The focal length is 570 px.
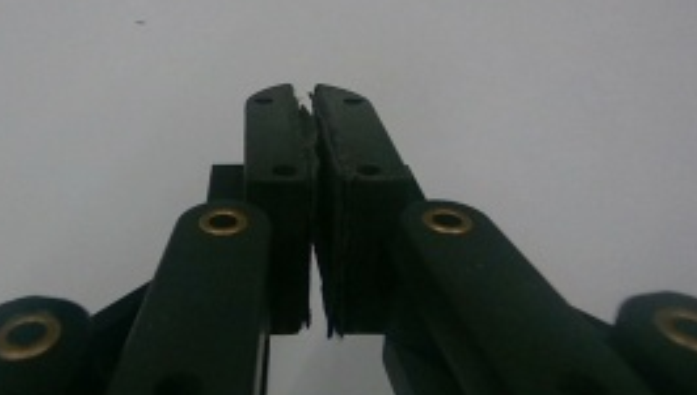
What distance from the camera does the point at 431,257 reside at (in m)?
0.072

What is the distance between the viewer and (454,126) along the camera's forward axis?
0.531ft

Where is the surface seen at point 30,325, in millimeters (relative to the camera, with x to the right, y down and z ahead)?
(-35, 14, 58)

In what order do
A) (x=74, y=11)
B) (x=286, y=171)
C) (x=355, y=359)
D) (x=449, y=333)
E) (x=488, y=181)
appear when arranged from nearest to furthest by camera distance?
(x=449, y=333) → (x=286, y=171) → (x=355, y=359) → (x=488, y=181) → (x=74, y=11)

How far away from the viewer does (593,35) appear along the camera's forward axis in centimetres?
18.3

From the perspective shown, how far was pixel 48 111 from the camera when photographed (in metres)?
0.155

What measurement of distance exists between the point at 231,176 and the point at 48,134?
89 mm

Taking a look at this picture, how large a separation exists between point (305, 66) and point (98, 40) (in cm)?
6.8

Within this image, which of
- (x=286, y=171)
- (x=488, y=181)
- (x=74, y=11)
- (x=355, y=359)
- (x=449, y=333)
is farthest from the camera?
(x=74, y=11)

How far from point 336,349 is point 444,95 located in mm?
80

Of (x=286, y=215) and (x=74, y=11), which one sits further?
(x=74, y=11)

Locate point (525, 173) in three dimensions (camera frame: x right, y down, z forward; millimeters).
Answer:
(45, -6, 156)

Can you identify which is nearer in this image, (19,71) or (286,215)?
(286,215)

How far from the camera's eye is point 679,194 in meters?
0.155

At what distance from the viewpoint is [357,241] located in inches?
3.27

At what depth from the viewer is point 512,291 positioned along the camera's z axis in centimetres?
6.8

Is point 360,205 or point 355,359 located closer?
point 360,205

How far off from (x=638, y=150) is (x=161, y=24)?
0.144 meters

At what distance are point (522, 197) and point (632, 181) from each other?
0.029m

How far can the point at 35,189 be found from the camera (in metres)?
0.142

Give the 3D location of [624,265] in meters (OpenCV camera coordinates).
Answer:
(0.064, 0.016, 0.144)

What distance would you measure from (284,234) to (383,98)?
9.2 cm

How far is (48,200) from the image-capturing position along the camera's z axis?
141 mm
